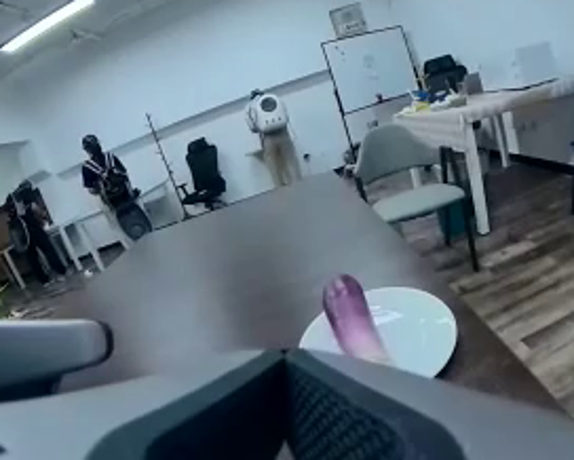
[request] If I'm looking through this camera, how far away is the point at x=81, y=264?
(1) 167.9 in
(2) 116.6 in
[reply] 1
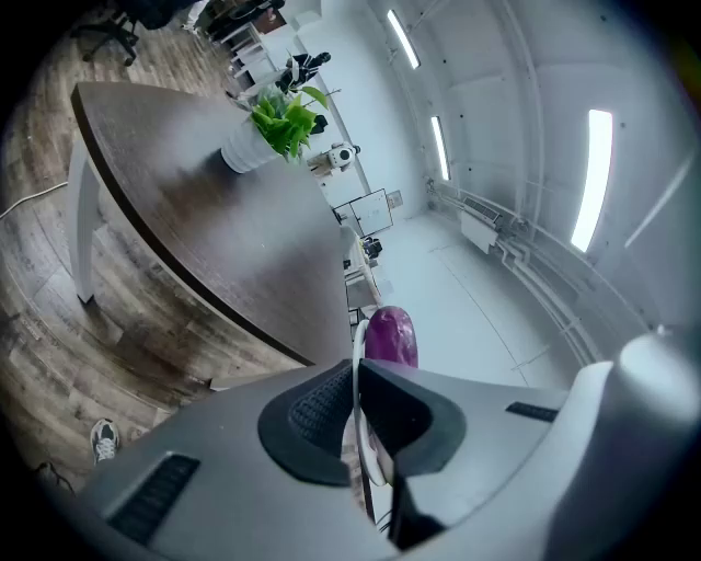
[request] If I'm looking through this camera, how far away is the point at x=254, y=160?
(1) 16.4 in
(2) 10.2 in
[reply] 2
